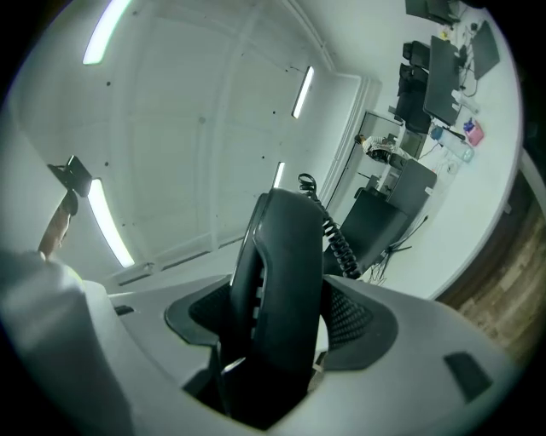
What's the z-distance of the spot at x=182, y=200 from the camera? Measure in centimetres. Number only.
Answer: 196.2
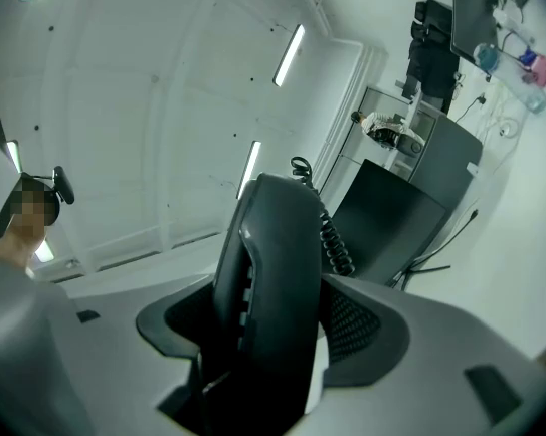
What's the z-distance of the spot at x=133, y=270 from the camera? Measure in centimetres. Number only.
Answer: 205.9
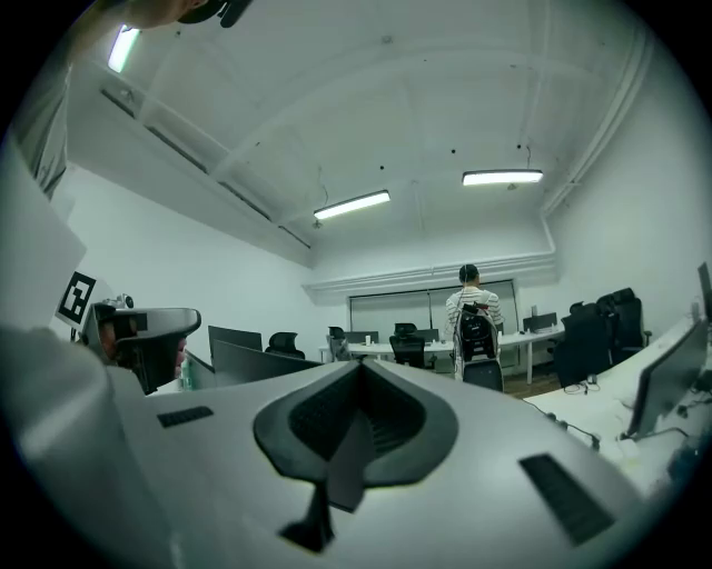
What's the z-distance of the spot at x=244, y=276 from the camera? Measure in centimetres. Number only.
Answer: 234.6
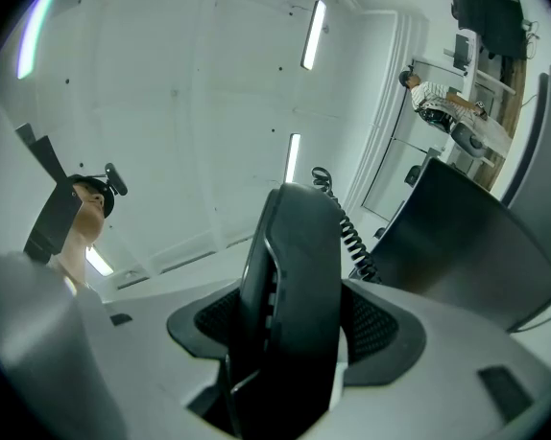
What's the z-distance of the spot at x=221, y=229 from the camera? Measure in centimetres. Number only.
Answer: 284.4
